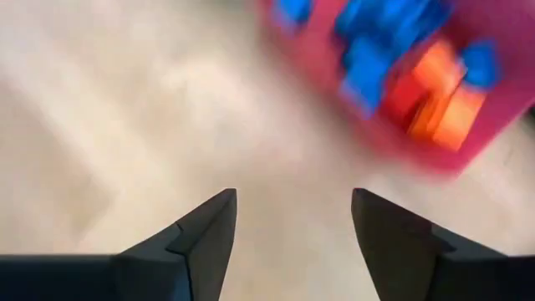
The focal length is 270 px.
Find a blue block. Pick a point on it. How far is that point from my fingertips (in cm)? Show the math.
Where the fingertips would meet: at (295, 198), depth ≈ 10.9 cm
Blue block: at (478, 54), depth ≈ 19.9 cm
Ahead = object depth − fingertip depth = 19.9 − 10.9 = 9.0 cm
Right of the fingertips ≈ 14.5 cm
Down from the fingertips ≈ -9.1 cm
Distance = √(ahead² + right² + down²) = √(9.0² + 14.5² + (-9.1)²) = 19.3 cm
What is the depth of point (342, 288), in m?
0.222
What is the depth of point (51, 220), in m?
0.222
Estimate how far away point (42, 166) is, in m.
0.224
